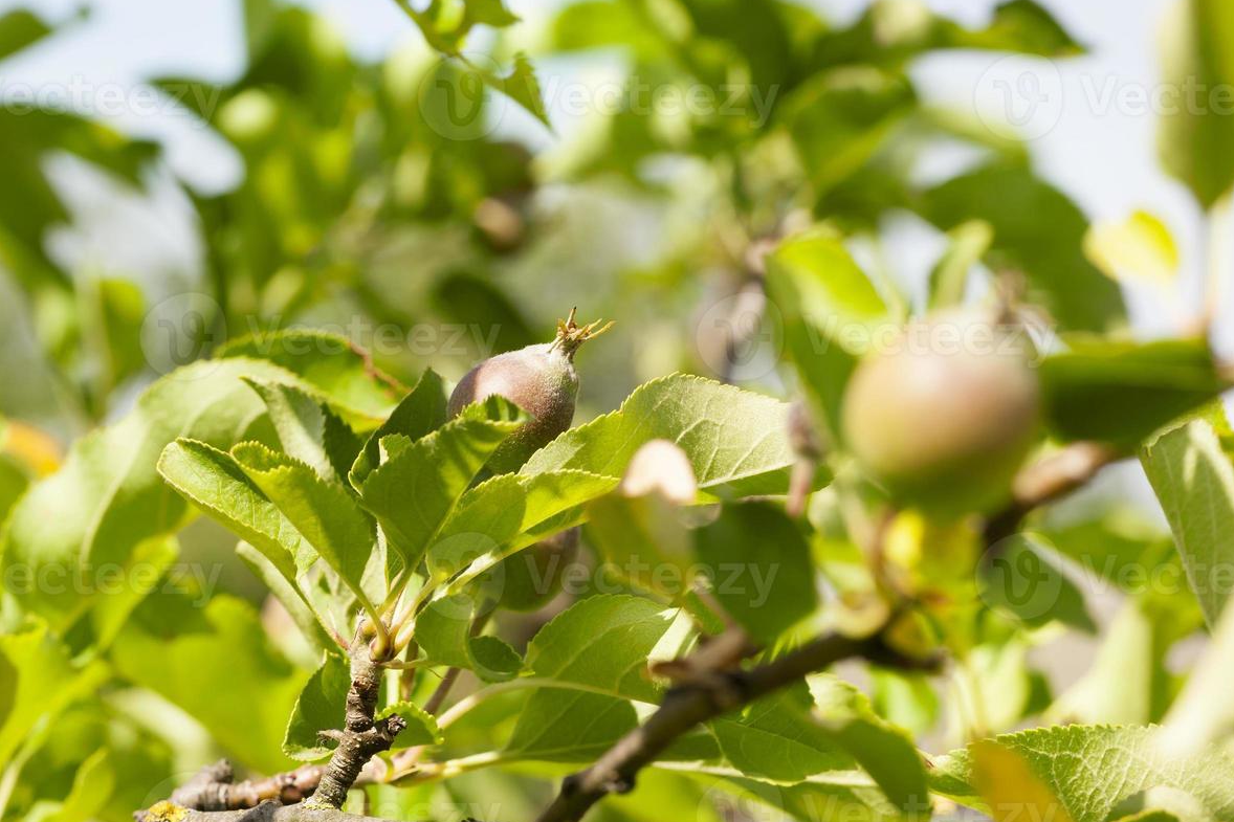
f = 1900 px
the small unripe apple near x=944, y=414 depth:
24.1 centimeters
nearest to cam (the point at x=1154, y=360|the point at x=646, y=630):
the point at x=1154, y=360
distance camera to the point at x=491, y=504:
32.7 centimeters
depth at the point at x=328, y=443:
35.6 centimeters
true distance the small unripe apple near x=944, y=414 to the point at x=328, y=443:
14.6 centimeters
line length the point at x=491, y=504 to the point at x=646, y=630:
4.1 centimeters
